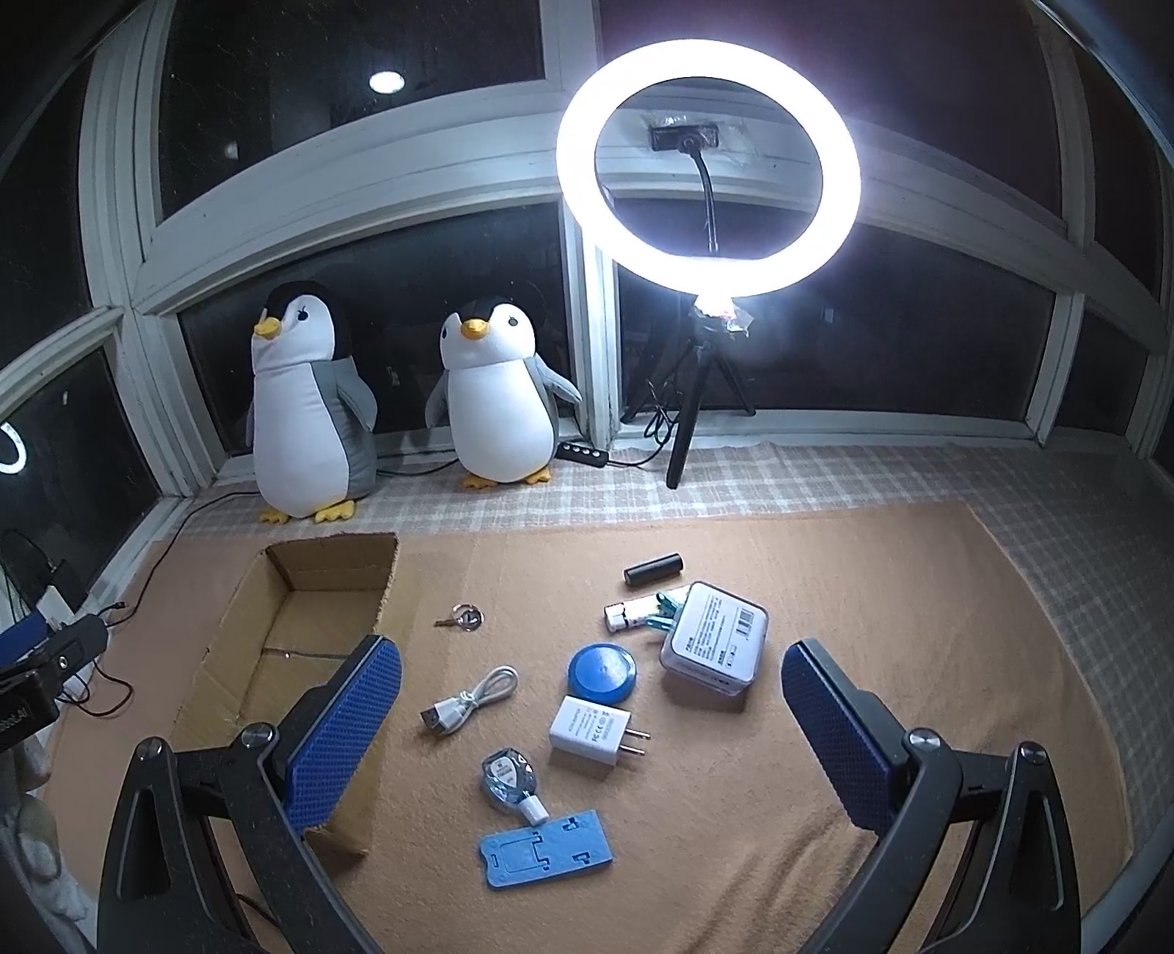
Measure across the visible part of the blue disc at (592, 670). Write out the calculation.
Real span: about 4.9 cm
Edges: (568, 666), (635, 679)
Apparent span = sqrt((635 - 568)^2 + (679 - 666)^2) = 68 px
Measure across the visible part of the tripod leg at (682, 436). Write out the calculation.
Real span: about 16.8 cm
Edges: (669, 488), (706, 344)
Apparent span = sqrt((706 - 669)^2 + (488 - 344)^2) = 149 px
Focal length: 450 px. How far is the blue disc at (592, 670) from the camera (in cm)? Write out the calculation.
Distance = focal length * real span / apparent span = 450 * 4.9 / 68 = 32.4 cm
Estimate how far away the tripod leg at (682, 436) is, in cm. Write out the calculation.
Distance = focal length * real span / apparent span = 450 * 16.8 / 149 = 50.7 cm
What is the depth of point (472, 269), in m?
0.49
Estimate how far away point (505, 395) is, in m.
0.47
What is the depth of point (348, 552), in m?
0.38
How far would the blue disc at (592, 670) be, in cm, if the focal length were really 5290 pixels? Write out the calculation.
Distance = focal length * real span / apparent span = 5290 * 4.9 / 68 = 381.2 cm
